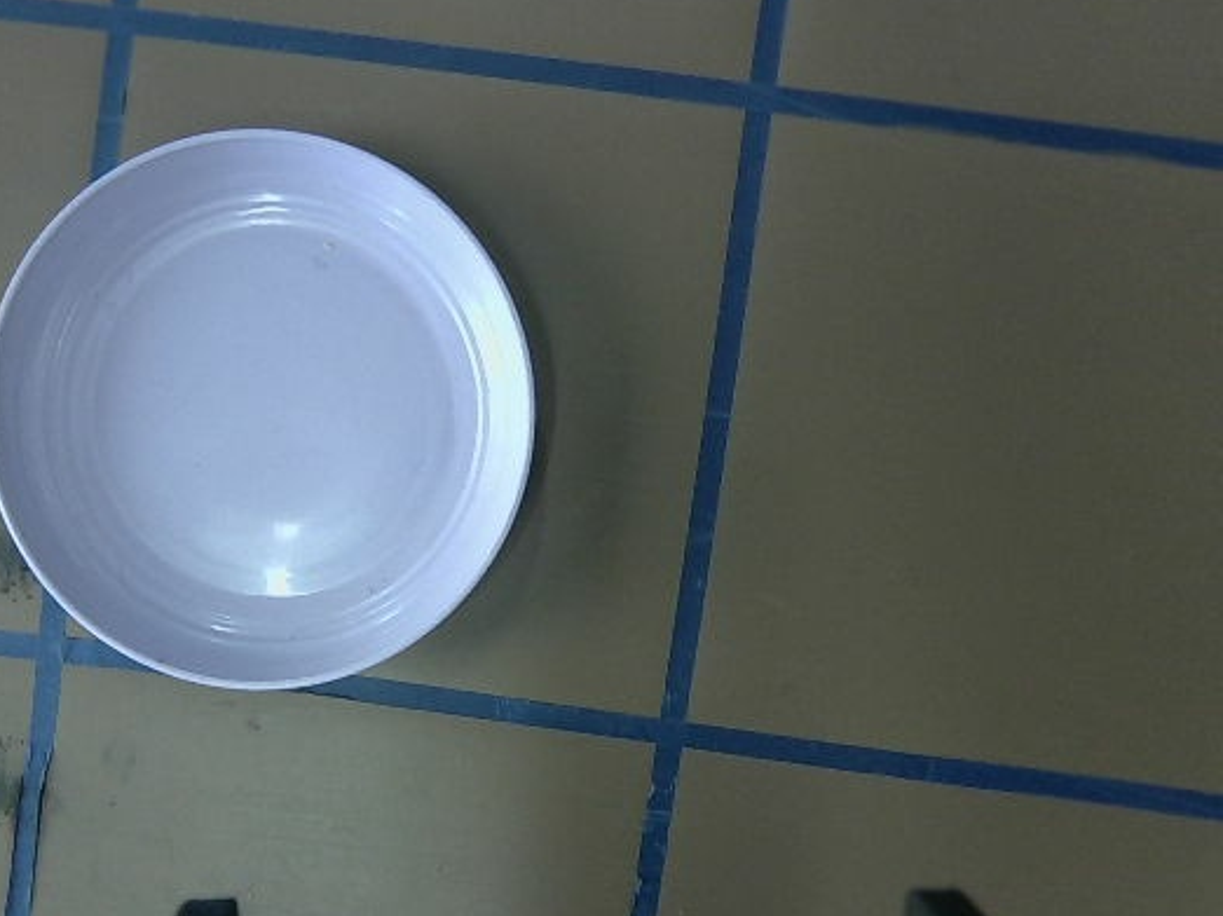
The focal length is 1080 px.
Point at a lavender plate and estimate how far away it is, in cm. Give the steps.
Position in the image: (256, 408)
Edges: (258, 130), (258, 689)
Apparent span = 689 - 130 = 559 px
True span ≈ 20.2 cm
Depth = focal length × true span / apparent span = 1080 × 20.2 / 559 = 39.0 cm
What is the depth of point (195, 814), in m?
0.423
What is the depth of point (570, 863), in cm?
41.8
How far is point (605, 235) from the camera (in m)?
0.409
